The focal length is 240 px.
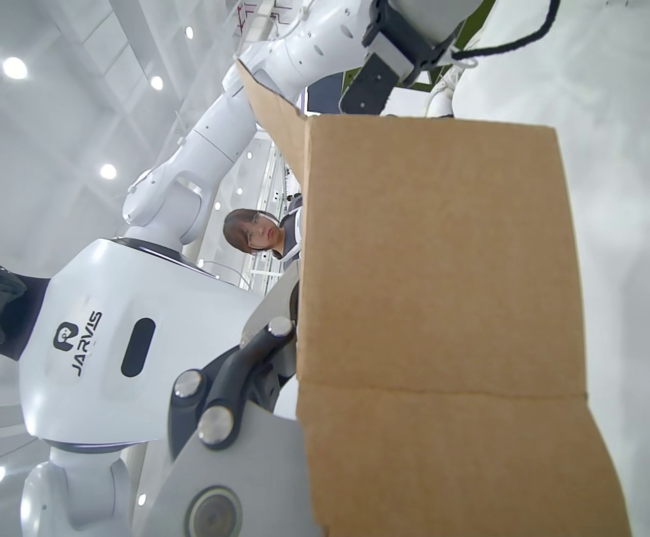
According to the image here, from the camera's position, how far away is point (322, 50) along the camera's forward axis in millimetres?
301

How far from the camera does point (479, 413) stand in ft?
0.153

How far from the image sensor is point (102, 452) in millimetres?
286

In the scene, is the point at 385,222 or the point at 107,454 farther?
the point at 107,454

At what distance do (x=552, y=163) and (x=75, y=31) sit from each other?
16.288 ft

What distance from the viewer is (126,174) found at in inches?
147.89

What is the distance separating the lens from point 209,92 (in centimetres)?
490.1

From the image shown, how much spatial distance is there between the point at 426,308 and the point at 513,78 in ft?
1.272

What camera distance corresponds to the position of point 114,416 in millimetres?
260

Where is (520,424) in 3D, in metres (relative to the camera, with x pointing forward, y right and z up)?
(0.045, 0.042, -0.036)

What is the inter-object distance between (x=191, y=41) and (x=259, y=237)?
18.030 feet

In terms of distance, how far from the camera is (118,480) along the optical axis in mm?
308

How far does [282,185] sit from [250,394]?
555.7cm

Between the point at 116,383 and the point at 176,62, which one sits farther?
the point at 176,62

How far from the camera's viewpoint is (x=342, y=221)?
0.061 metres

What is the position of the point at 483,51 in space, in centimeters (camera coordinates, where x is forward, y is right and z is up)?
(16.7, 12.3, 14.9)

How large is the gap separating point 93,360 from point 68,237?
14.261 ft

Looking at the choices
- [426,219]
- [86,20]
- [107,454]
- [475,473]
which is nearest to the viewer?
[475,473]

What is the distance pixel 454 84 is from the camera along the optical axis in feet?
1.478

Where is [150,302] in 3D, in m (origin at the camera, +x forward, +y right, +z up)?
(0.305, -0.218, -0.065)

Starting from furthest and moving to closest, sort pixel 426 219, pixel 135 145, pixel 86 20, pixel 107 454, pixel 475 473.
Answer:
pixel 135 145, pixel 86 20, pixel 107 454, pixel 426 219, pixel 475 473

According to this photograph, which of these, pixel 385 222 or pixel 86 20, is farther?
pixel 86 20

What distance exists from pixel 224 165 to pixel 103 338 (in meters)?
0.311
